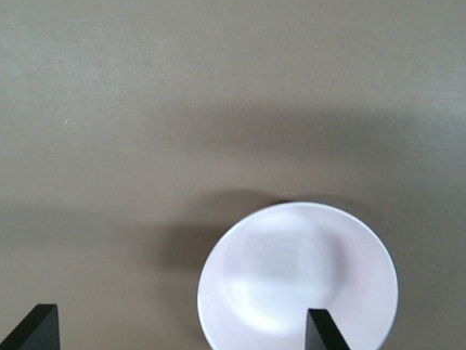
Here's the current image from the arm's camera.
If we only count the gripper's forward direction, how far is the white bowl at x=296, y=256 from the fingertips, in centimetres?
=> 11.8
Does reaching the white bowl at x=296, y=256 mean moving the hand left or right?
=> right
